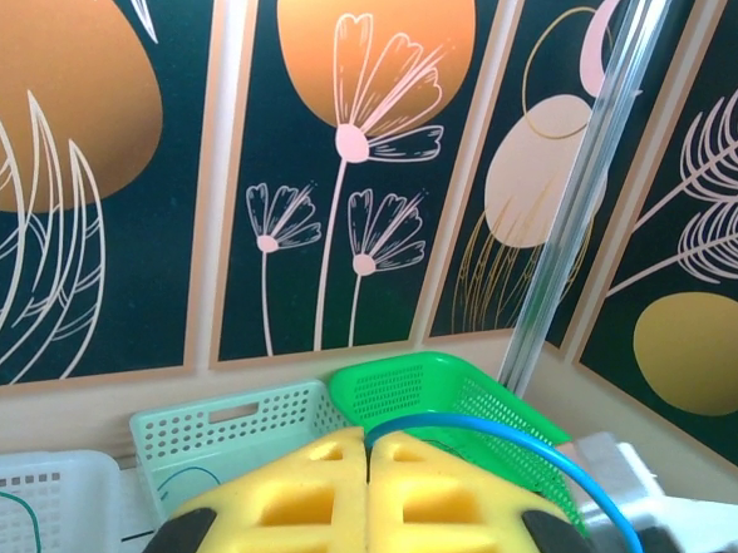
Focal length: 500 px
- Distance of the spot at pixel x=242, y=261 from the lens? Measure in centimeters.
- 59.9 cm.
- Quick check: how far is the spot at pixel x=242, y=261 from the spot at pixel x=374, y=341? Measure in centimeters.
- 26.2 cm.
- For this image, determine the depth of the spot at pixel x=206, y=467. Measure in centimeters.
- 61.3 cm.
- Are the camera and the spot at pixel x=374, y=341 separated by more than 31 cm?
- Yes.
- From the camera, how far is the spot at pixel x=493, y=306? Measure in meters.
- 0.881 m.
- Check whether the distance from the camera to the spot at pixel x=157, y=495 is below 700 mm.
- Yes.
